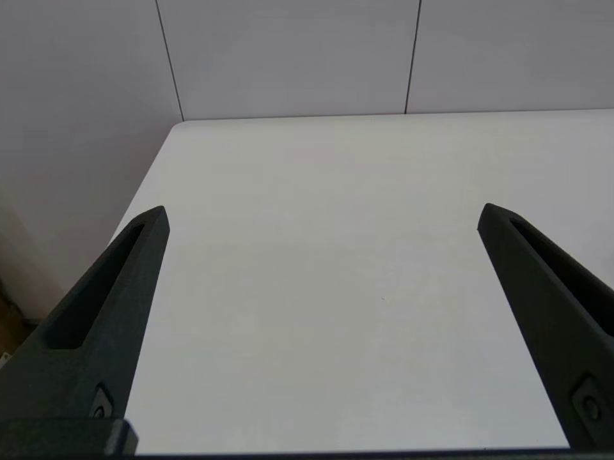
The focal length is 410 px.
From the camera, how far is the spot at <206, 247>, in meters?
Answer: Roughly 0.477 m.
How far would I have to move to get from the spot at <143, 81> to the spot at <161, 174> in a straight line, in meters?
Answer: Just about 0.211 m.
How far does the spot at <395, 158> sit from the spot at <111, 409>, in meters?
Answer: About 0.587 m.
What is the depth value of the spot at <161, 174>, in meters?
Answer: Maybe 0.598 m.
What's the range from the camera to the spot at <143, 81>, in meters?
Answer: Maybe 0.700 m.
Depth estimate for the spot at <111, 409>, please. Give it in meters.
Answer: About 0.077 m from the camera.
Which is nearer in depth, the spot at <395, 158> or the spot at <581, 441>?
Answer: The spot at <581, 441>, I think.
